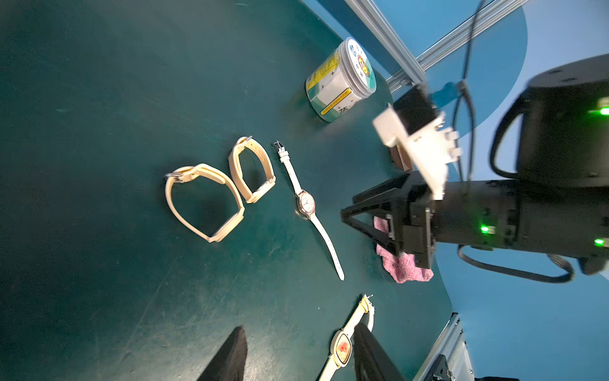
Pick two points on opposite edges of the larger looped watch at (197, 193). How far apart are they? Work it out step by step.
Actual size ≈ 6.5 cm
Edge pixels: (174, 171), (234, 227)
Size in the image = √((234 - 174)² + (227 - 171)²) = 82 px
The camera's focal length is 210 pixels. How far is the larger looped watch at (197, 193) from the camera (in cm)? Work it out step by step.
Distance from the camera = focal length × actual size / size in the image = 210 × 6.5 / 82 = 16.6 cm
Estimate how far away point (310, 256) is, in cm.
27.7
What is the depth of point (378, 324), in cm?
34.6
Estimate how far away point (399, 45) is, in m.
0.552
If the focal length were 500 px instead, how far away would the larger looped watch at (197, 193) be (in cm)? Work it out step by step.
Distance from the camera = focal length × actual size / size in the image = 500 × 6.5 / 82 = 39.6 cm
